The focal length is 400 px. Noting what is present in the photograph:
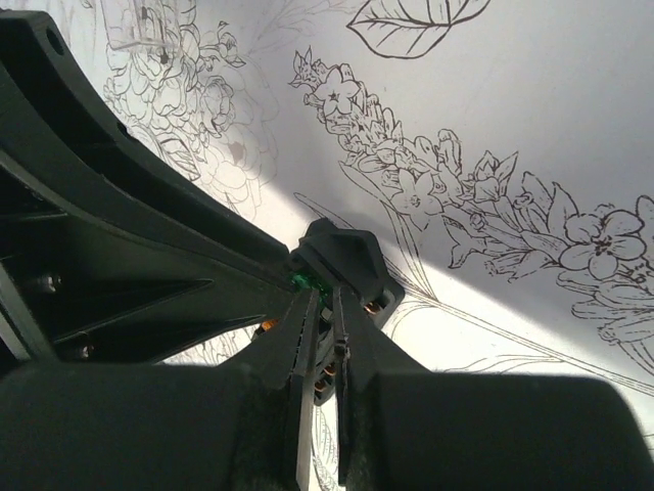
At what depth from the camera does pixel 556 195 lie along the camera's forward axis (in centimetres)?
12.2

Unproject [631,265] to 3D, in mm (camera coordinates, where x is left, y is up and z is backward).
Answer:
(-87, -5, -115)

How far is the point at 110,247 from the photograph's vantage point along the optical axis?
0.386ft

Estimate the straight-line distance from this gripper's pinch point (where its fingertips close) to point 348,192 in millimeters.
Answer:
50

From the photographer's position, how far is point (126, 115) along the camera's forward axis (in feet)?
0.914

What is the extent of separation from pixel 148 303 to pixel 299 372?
7.7cm

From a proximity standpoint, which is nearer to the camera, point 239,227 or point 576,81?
point 576,81

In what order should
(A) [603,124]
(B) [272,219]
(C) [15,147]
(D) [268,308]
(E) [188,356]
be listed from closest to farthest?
(C) [15,147], (A) [603,124], (D) [268,308], (B) [272,219], (E) [188,356]

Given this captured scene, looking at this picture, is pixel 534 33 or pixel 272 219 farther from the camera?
pixel 272 219

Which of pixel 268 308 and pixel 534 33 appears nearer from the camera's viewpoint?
pixel 534 33

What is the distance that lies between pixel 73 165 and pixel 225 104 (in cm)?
11.8

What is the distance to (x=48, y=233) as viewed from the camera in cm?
10.9

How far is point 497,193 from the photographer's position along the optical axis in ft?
0.437

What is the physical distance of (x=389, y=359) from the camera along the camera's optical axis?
0.082 m

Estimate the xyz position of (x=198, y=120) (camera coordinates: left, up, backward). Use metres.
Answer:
(0.075, 0.072, -0.227)

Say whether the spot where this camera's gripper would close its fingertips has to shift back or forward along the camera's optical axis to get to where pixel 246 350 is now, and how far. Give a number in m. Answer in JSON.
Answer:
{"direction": "back", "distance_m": 0.062}

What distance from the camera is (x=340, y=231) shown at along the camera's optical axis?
0.577 ft

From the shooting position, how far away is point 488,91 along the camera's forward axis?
126 mm

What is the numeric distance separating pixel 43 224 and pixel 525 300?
14.9 centimetres

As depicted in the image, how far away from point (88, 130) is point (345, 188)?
9.7 centimetres

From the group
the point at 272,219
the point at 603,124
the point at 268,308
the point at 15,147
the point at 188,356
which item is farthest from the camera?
the point at 188,356

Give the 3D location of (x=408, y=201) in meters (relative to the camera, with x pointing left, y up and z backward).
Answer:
(-0.030, 0.018, -0.155)

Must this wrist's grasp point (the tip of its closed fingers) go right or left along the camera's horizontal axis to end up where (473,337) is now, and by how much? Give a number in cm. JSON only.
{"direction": "right", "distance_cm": 6.1}

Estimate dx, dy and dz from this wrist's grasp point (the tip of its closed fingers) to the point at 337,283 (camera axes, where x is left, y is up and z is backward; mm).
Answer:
(-9, 4, -11)

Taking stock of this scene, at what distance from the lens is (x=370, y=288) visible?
0.161 metres

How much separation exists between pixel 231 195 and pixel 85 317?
0.119m

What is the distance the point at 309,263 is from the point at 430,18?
9.7cm
